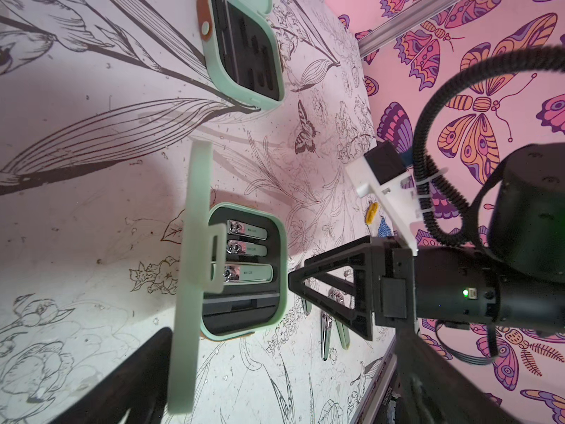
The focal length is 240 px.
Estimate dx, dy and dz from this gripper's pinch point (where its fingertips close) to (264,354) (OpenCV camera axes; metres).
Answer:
(-0.021, 0.087, 0.149)

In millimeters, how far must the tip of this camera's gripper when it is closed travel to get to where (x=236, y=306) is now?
126

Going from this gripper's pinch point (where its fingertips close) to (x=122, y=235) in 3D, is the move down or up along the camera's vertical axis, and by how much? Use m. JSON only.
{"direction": "up", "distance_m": 0.034}

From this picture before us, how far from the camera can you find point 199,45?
238mm

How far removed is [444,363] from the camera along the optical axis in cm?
7.2

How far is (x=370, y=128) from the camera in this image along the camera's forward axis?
0.614m

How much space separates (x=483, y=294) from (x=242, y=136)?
25.3 centimetres

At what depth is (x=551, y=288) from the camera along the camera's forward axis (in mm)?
158

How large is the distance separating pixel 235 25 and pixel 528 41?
0.610 m

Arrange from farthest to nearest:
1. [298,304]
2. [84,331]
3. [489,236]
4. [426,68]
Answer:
[426,68] → [298,304] → [489,236] → [84,331]

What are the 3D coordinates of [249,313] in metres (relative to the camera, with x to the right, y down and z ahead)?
(-0.031, 0.087, 0.220)

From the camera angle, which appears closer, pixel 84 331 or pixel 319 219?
pixel 84 331

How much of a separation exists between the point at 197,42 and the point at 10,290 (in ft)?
0.761

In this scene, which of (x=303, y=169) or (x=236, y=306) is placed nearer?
(x=236, y=306)

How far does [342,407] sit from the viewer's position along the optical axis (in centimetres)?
33.7

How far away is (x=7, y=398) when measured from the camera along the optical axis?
0.121 metres

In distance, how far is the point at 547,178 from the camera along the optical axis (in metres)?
0.130

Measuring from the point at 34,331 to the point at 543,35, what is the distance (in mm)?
829

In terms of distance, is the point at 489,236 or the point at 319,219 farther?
the point at 319,219

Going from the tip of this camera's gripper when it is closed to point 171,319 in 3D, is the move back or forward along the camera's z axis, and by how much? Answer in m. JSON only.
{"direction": "forward", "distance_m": 0.087}

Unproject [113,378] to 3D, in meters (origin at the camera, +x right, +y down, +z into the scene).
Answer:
(-0.049, 0.045, 0.070)

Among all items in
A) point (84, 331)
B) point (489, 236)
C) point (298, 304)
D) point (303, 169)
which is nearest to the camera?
point (84, 331)

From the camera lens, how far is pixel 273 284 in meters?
0.244

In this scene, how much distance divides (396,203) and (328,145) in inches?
9.53

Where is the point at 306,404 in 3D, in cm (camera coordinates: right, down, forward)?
(2.8, 21.2, 28.1)

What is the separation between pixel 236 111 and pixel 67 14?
14.1cm

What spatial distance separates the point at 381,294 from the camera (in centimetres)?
17.9
